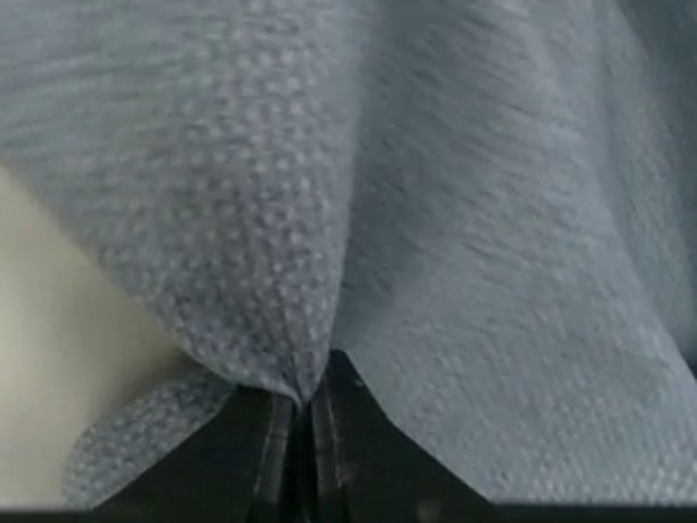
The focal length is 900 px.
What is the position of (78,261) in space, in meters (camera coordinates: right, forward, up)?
(-0.049, 0.160, 0.000)

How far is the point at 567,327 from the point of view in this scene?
0.175 meters

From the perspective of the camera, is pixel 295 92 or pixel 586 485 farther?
pixel 586 485

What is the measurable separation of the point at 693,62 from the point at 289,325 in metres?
0.099

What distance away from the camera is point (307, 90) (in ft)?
0.436

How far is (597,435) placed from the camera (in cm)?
18.9

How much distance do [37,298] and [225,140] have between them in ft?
0.174

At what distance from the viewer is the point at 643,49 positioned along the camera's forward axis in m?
0.177

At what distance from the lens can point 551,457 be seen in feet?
0.624

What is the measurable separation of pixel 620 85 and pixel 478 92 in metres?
0.041

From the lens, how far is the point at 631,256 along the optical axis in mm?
192

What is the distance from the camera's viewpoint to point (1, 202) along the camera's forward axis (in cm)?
15.2

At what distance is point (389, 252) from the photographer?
0.533 ft

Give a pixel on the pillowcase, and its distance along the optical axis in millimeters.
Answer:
(606, 37), 175 millimeters

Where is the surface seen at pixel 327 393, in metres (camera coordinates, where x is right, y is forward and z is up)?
(-0.003, 0.120, -0.018)

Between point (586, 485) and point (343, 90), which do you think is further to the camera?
point (586, 485)

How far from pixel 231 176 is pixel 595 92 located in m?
0.080
